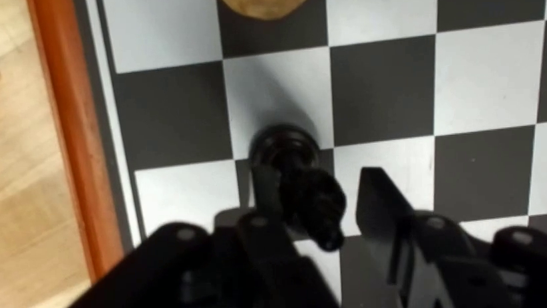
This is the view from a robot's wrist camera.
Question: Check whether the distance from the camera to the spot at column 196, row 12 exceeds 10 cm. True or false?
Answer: True.

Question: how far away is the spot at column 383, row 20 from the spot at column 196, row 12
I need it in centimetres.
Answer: 6.7 cm.

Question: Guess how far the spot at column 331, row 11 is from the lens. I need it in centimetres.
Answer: 17.4 cm.

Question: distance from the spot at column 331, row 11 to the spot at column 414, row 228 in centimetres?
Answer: 8.2 cm.

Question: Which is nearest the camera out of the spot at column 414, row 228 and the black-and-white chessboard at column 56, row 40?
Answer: The spot at column 414, row 228.

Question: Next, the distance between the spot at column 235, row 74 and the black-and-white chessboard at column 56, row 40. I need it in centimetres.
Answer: 6.9 cm.

